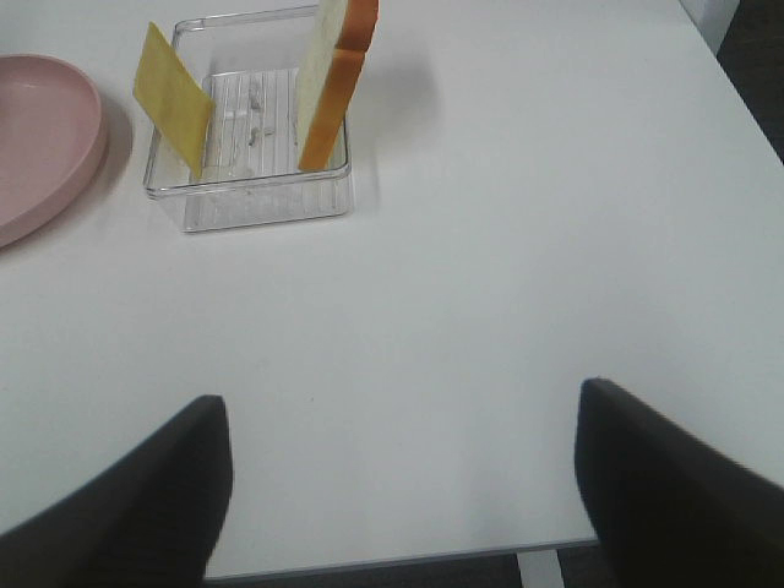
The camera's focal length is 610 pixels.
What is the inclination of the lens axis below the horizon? 58°
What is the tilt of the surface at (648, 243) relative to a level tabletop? 0°
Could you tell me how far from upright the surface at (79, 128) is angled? 71°
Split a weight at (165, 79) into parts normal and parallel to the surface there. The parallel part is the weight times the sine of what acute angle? 76°
